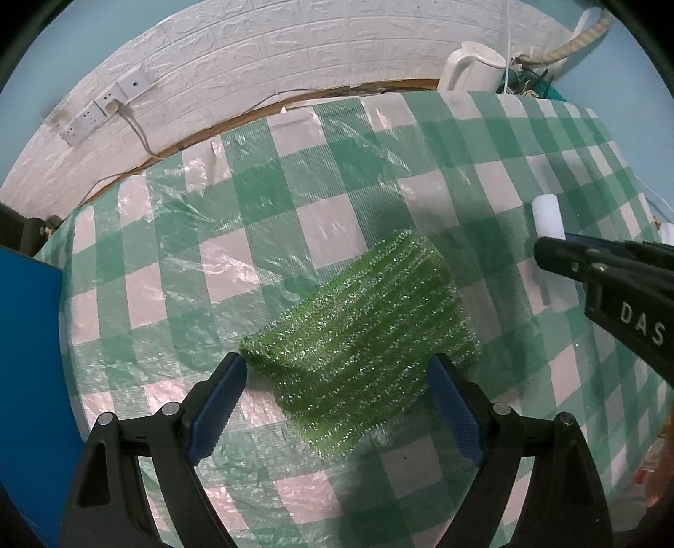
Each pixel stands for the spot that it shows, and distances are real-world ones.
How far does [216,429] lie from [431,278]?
0.373 ft

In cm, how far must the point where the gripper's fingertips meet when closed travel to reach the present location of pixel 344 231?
6.2

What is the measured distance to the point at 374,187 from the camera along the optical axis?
13.5cm

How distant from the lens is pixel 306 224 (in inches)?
5.23

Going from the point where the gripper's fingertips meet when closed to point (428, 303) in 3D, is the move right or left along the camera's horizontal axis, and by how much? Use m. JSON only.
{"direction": "right", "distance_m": 0.045}

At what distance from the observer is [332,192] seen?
0.13 m

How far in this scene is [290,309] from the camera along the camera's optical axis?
0.13 m

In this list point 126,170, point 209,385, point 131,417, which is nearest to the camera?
point 209,385

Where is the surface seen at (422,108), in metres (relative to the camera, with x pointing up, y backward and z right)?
(0.113, -0.133, 0.056)

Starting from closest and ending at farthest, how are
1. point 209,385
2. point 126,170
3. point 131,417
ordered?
point 209,385 → point 131,417 → point 126,170

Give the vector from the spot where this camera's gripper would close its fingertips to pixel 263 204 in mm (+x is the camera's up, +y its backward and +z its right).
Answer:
(78, -3, -39)

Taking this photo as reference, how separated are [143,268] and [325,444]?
14.4cm

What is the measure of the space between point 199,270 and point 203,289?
1.1 cm

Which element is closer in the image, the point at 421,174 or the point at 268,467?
the point at 268,467

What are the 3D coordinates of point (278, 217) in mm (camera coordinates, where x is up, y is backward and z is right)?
(36, -133, -30)

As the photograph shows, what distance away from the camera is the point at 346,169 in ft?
0.44

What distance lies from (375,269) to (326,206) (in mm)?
44

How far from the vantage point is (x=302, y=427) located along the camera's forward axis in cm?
11.1

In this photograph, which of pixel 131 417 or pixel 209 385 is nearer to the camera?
pixel 209 385

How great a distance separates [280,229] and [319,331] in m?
0.06

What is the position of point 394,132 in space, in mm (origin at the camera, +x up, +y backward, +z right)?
(91, -134, 36)

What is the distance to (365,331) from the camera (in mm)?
115

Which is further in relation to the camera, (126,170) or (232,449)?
(126,170)

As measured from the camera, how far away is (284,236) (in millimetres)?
132

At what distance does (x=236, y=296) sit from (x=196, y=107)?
0.68 metres

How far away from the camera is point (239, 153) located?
13.2cm

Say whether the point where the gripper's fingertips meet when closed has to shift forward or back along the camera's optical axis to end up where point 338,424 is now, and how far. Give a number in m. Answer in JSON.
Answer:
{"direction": "back", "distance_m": 0.023}
